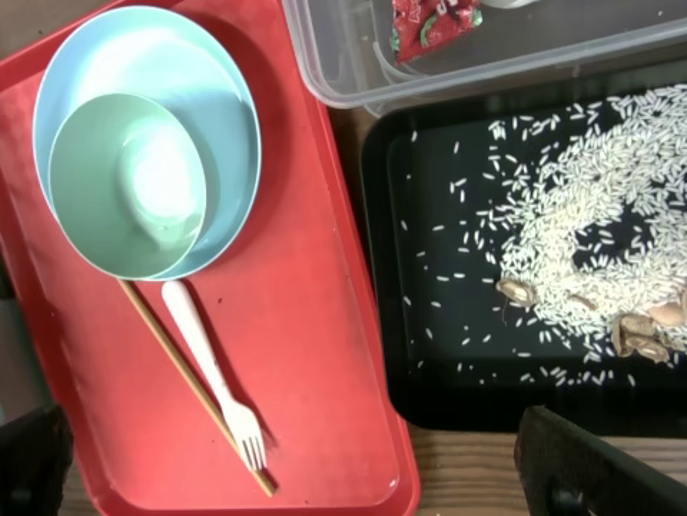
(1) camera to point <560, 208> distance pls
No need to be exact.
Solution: 28 cm
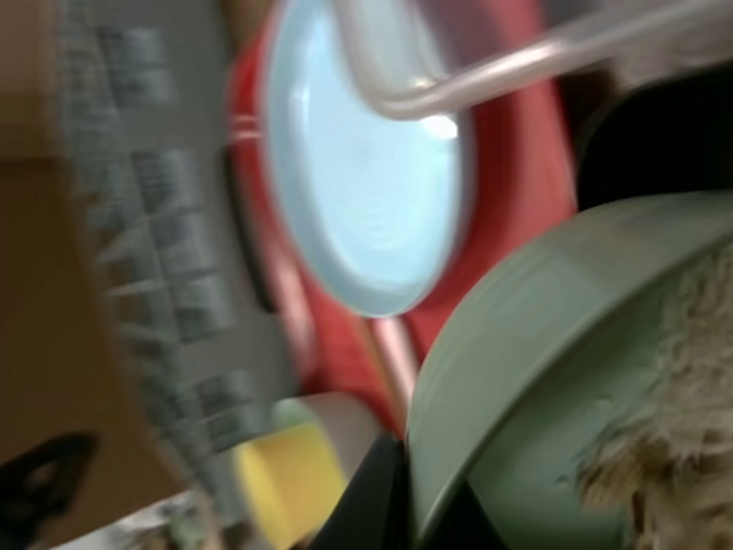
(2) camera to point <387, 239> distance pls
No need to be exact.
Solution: 29 cm
